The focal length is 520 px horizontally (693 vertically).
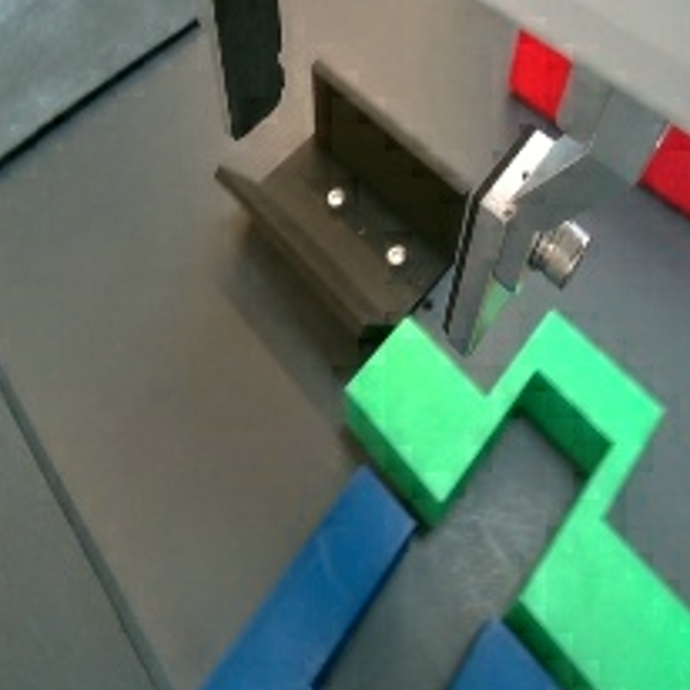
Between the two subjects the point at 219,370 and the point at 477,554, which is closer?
the point at 477,554

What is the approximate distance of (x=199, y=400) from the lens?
0.28 meters

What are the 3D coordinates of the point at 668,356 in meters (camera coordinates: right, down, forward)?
(0.178, 0.005, 0.295)

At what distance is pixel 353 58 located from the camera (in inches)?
15.68

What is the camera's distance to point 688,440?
0.905ft

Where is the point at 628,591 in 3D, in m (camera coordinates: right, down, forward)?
(0.114, 0.075, 0.219)

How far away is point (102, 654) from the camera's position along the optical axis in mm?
220

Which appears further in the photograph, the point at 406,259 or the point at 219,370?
the point at 406,259

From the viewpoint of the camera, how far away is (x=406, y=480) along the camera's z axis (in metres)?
0.25

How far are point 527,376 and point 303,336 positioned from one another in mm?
121

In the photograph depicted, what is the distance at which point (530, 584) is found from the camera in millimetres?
219

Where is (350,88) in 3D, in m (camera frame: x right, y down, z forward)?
(0.003, -0.117, 0.312)

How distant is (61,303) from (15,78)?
0.14 metres

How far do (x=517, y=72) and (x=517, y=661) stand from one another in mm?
288

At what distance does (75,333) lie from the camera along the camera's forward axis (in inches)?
11.90

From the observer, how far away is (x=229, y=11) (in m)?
0.15

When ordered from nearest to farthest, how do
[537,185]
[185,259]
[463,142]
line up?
[537,185] → [185,259] → [463,142]

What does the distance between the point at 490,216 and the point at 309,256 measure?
0.598ft

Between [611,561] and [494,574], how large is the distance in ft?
0.17

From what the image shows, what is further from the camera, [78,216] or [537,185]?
[78,216]

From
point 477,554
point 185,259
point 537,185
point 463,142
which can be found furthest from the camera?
point 463,142

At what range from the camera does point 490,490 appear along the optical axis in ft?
0.87

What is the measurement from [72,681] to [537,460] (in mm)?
224
